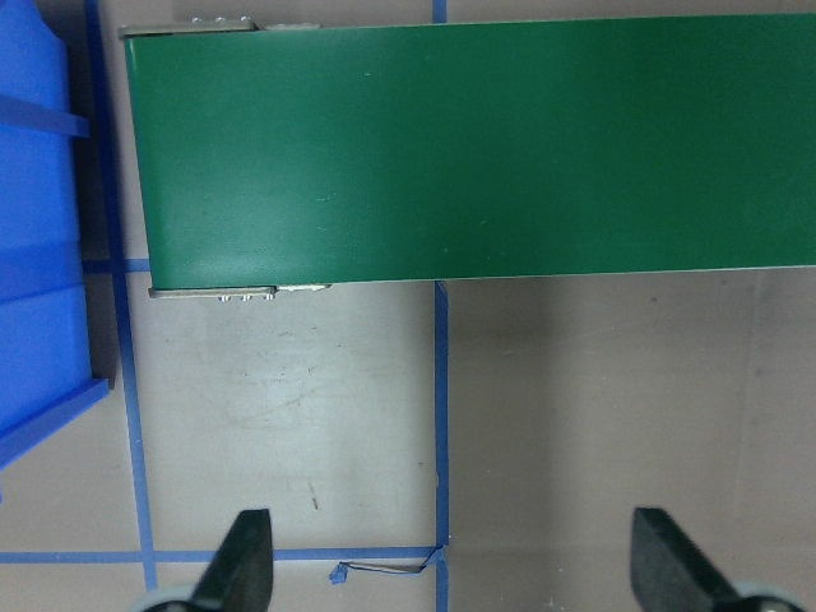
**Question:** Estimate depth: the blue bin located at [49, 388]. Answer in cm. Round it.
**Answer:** 39

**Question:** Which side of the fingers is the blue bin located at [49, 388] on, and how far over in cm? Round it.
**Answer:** left 25

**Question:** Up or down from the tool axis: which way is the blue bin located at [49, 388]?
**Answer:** down

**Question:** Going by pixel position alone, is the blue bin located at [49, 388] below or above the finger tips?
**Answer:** above

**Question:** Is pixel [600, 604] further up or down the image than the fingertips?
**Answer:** down

